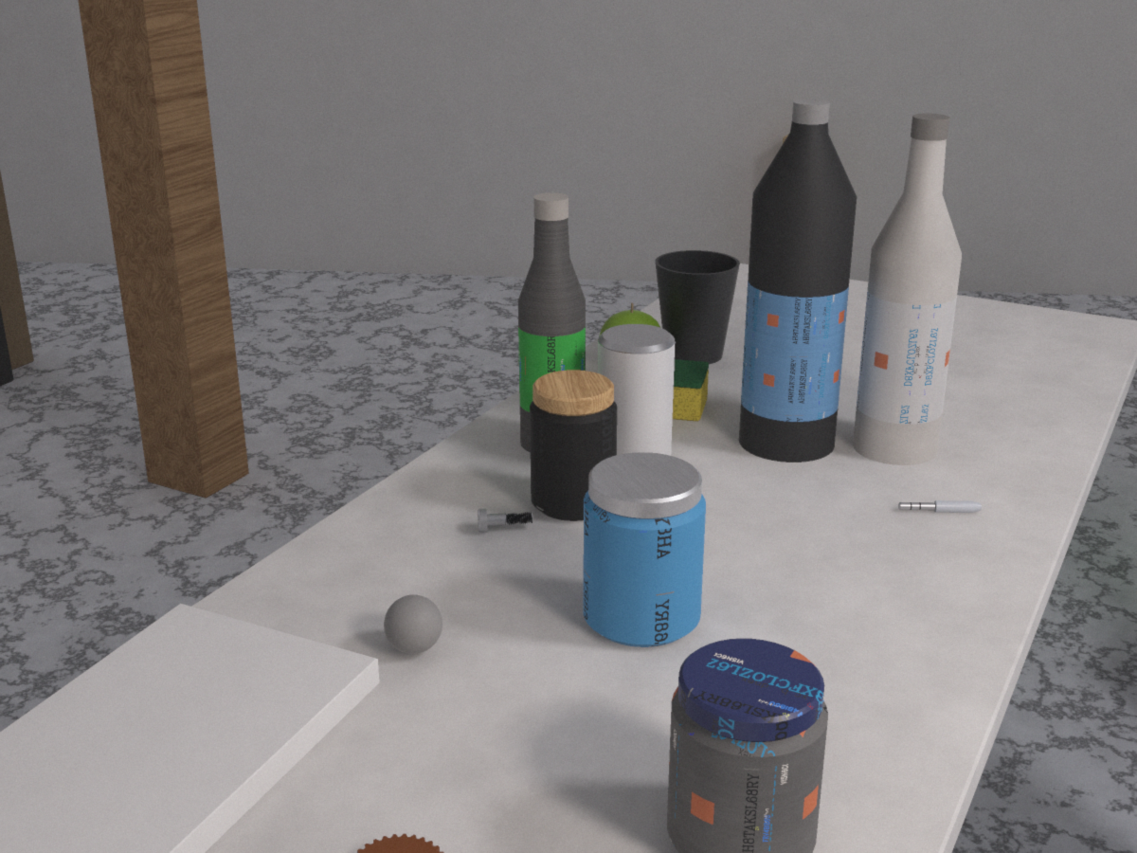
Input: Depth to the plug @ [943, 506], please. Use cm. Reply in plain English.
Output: The range from the camera to the plug @ [943, 506] is 107.4 centimeters.
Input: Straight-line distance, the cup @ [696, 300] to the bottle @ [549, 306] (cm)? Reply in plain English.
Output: The distance of the cup @ [696, 300] from the bottle @ [549, 306] is about 27.2 centimeters.
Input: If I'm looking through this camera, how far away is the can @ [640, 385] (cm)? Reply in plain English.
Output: The scene depth at the can @ [640, 385] is 110.1 centimeters.
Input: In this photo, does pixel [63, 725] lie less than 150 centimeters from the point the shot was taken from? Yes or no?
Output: Yes
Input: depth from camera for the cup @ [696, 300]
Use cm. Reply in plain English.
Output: The cup @ [696, 300] lies at roughly 135.2 centimeters from the camera.
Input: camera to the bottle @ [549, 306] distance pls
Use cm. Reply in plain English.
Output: In camera coordinates, the bottle @ [549, 306] has a depth of 112.6 centimeters.
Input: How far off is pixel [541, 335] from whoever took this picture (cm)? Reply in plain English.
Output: In this image, the depth of pixel [541, 335] is roughly 113.6 centimeters.
